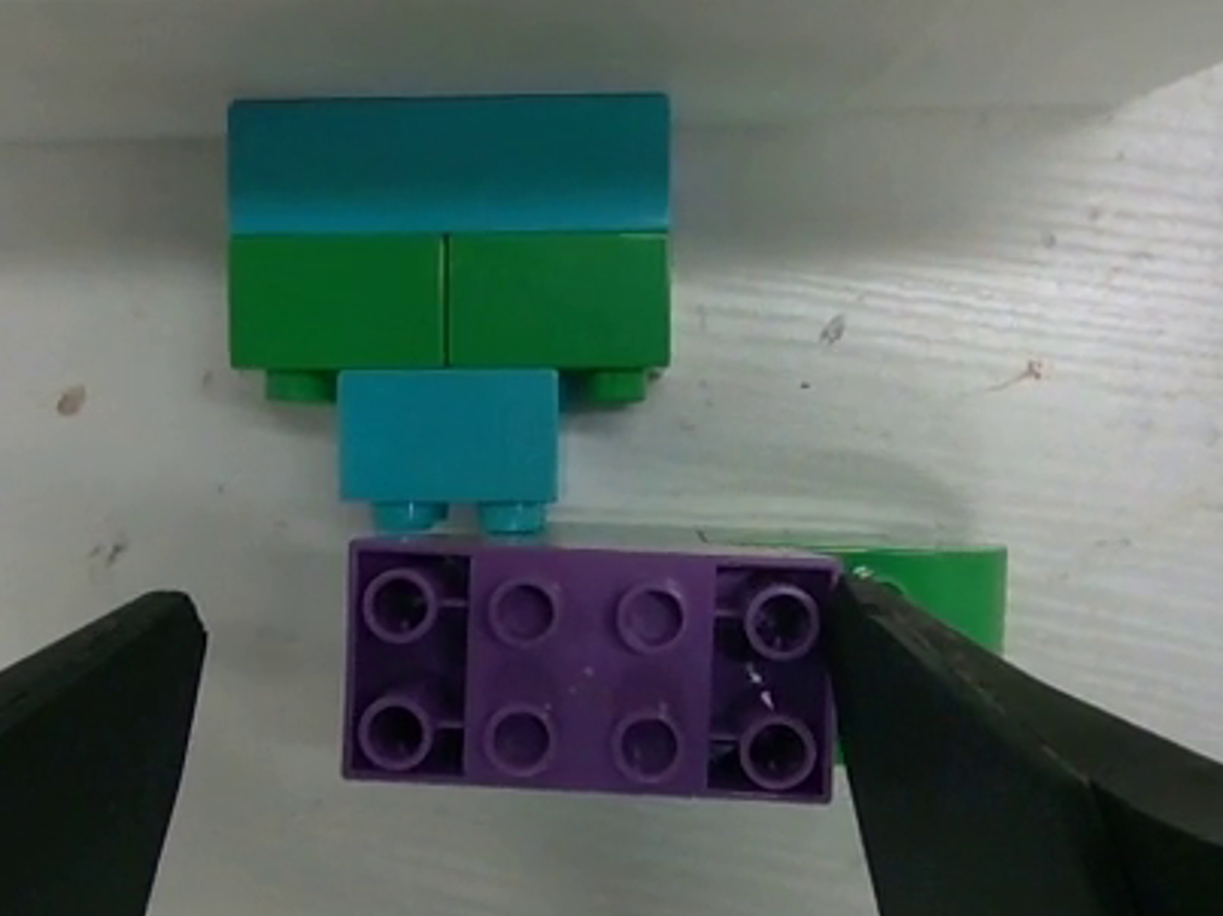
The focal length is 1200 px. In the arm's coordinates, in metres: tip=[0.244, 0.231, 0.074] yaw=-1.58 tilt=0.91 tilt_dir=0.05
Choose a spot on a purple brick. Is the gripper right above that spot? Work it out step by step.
Purple brick: at (587, 668)
Spot straight below the gripper: (513, 609)
Offset right in the image: about 0.009 m
Offset up in the image: about -0.008 m
Image right, in the arm's axes = (cos(yaw), sin(yaw)) = (cos(-1.58), sin(-1.58)) = (-0.009, -1.000)
Image up, in the arm's axes = (-sin(yaw), cos(yaw)) = (1.000, -0.009)
Move = offset right * image right + offset up * image up = 0.009 * (-0.009, -1.000) + (-0.008) * (1.000, -0.009) = (-0.008, -0.009) m
New position = tip + move = (0.244, 0.231) + (-0.008, -0.009) = (0.236, 0.222) m
Distance to move = sqrt((-0.008)^2 + (-0.009)^2) = 0.012 m
Lined up (within 0.02 m)? 0.012 < 0.02, so yes
